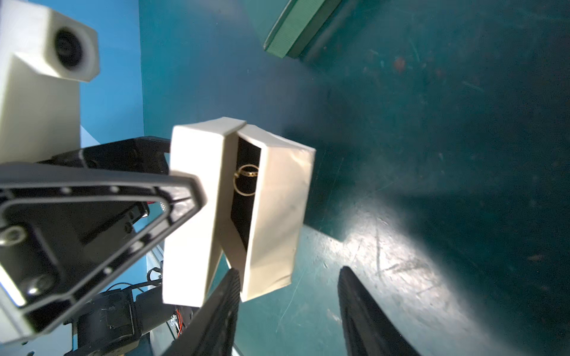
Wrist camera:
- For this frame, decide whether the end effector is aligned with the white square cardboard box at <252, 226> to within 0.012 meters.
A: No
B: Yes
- A
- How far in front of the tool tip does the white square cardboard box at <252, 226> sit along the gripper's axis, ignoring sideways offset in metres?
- 0.018 meters
